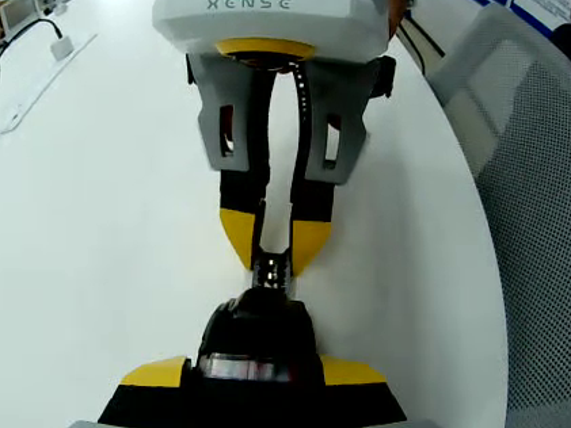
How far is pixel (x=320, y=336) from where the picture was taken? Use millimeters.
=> 167
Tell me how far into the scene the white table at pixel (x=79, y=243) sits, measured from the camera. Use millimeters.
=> 189
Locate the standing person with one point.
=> Not found
